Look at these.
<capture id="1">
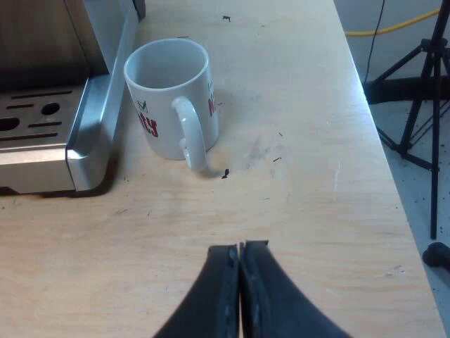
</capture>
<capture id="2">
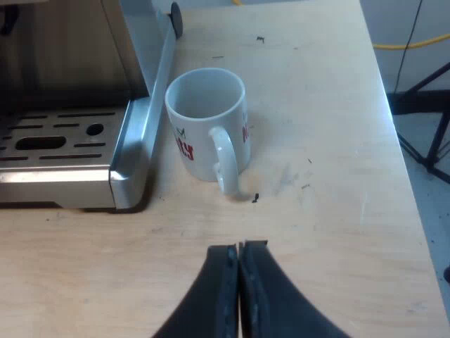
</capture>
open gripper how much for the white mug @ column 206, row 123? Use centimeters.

7.8 cm

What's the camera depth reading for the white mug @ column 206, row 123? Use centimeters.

41.1 cm

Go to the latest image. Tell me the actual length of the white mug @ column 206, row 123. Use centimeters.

12.1 cm

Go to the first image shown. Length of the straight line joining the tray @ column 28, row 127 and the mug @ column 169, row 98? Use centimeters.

15.0 cm

